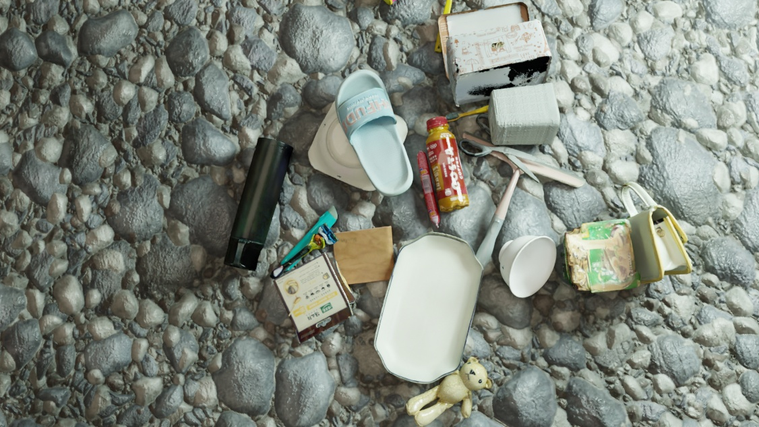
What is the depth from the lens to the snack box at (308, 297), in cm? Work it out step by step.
Opposite edges: (299, 266), (331, 327)
Actual size across the view ≈ 12.5 cm
Apparent size = √((331 − 299)² + (327 − 266)²) = 69 px
Focal length ≈ 620 px
Depth = focal length × actual size / apparent size = 620 × 12.5 / 69 = 112.3 cm
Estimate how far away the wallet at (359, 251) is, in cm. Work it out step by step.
Opposite edges: (333, 255), (394, 255)
Actual size across the view ≈ 11.3 cm
Apparent size = 394 − 333 = 61 px
Depth = focal length × actual size / apparent size = 620 × 11.3 / 61 = 114.9 cm
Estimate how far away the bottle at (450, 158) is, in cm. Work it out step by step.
Opposite edges: (436, 116), (455, 210)
Actual size across the view ≈ 17.9 cm
Apparent size = √((455 − 436)² + (210 − 116)²) = 96 px
Depth = focal length × actual size / apparent size = 620 × 17.9 / 96 = 115.6 cm
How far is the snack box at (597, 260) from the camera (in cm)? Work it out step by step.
Opposite edges: (565, 255), (634, 255)
Actual size across the view ≈ 12.1 cm
Apparent size = 634 − 565 = 69 px
Depth = focal length × actual size / apparent size = 620 × 12.1 / 69 = 108.7 cm
